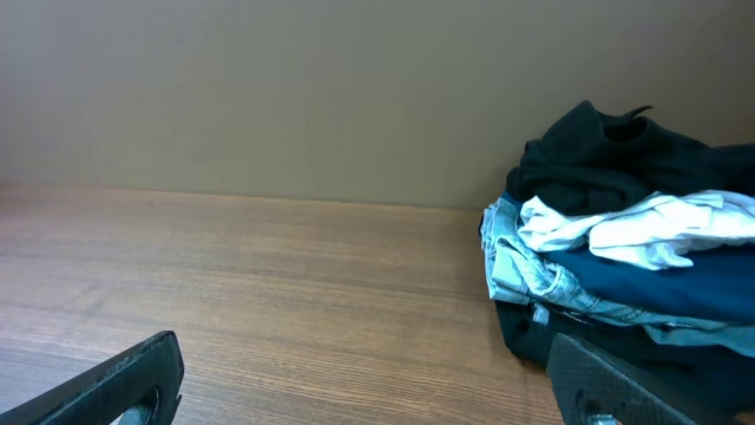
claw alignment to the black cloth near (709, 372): Right 26.2 centimetres; down 16.8 centimetres.
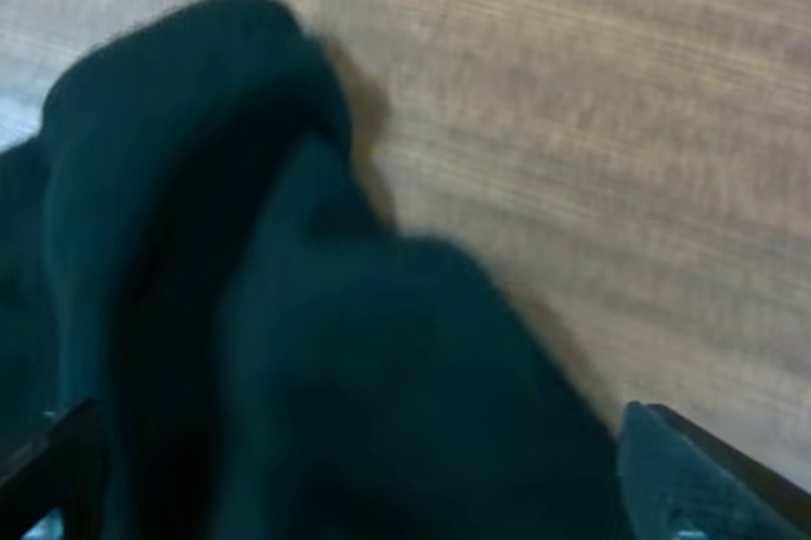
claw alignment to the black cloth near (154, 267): Left 4.6 centimetres; up 0.2 centimetres.
